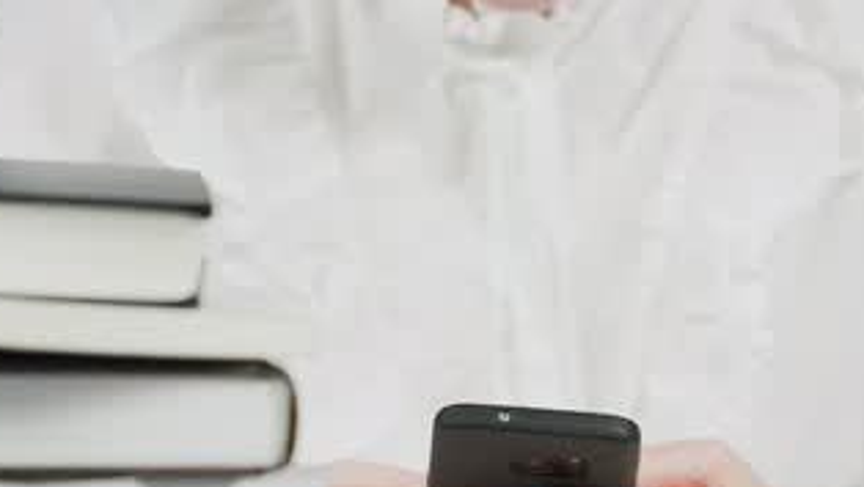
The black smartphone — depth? 1.28 m
